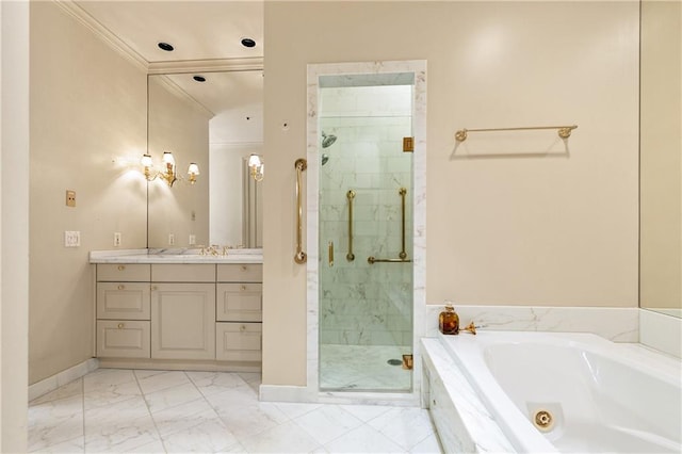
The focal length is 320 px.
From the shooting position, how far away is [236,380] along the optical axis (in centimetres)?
224

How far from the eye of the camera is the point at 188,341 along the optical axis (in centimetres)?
238

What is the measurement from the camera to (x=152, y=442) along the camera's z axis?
60.7 inches

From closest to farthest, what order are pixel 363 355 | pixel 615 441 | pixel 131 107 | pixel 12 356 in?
1. pixel 12 356
2. pixel 615 441
3. pixel 363 355
4. pixel 131 107

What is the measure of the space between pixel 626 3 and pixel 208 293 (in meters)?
3.20

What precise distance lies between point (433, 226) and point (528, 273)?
61 centimetres

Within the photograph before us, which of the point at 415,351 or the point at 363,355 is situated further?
the point at 363,355

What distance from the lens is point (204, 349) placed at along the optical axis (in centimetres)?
237

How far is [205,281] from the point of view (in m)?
2.38

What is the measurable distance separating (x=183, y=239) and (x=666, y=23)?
3543 millimetres

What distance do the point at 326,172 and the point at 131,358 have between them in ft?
6.72

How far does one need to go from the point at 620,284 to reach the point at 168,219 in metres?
3.39

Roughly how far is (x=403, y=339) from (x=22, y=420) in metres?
1.97

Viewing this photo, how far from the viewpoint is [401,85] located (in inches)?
79.9

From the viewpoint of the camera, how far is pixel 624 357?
57.3 inches

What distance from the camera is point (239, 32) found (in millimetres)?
2416

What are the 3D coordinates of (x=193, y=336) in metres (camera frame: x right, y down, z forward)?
(-1.10, 0.82, 2.37)

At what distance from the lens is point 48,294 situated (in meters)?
2.06

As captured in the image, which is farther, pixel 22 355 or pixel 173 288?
pixel 173 288

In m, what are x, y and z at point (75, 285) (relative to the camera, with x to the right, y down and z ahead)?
(-1.89, 0.41, 2.26)

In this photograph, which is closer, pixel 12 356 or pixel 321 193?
pixel 12 356

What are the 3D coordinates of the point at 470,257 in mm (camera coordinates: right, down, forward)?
(769, 180, 1885)

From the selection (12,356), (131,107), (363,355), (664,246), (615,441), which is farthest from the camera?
(131,107)
